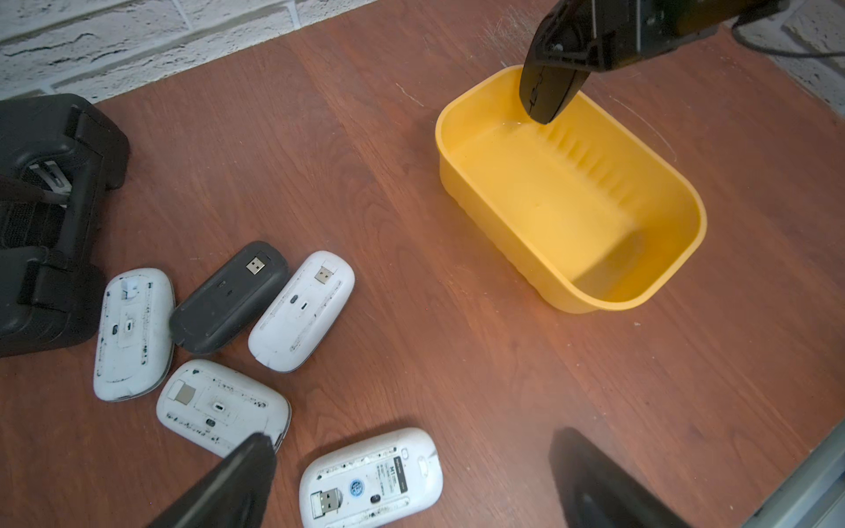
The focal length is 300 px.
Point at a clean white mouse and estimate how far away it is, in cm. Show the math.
Position in the image: (292, 327)
Opposite edges: (279, 294), (327, 330)
Size in pixels = √((327 − 279)² + (330 − 294)²) = 60 px
Real size ≈ 5.4 cm
Depth = focal length × real size / size in pixels = 300 × 5.4 / 60 = 27.0 cm
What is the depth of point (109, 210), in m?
0.326
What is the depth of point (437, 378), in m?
0.277
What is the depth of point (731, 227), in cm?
33.7
